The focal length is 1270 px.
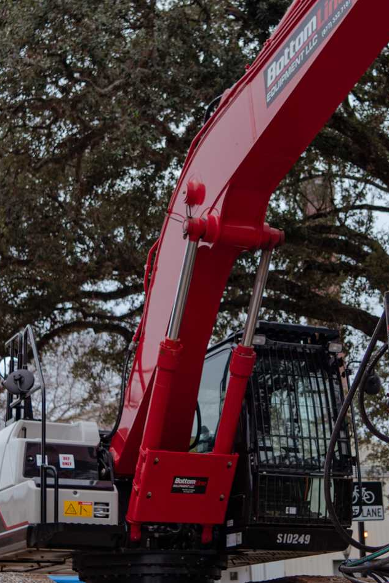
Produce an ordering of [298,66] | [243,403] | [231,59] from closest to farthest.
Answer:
[298,66] < [243,403] < [231,59]

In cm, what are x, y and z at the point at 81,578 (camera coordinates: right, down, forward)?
(-94, 241, 1073)

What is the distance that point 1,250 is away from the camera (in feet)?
58.0

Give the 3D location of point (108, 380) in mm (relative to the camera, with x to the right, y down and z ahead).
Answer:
(-2121, 2204, 31422)

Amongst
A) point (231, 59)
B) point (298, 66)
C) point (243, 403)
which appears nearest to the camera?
point (298, 66)

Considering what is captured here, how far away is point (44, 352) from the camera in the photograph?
21077mm

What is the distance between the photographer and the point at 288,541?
10.00m

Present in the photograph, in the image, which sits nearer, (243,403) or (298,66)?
(298,66)

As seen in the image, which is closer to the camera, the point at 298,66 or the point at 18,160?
the point at 298,66

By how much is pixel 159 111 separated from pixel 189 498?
710 centimetres

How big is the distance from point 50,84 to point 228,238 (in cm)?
812

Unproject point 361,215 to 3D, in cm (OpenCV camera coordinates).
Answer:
(246, -112, 1854)

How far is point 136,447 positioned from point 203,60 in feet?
23.9

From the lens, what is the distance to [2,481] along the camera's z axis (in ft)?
34.1

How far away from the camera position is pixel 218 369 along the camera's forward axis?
10.3 metres

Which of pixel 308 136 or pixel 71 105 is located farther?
pixel 71 105

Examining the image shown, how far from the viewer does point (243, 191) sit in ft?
29.8

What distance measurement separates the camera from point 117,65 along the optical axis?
627 inches

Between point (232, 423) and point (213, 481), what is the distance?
0.47 metres

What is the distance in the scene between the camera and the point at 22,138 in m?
17.2

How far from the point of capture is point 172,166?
54.8 feet

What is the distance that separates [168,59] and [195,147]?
6.25 metres

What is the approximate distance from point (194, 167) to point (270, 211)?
7.93m
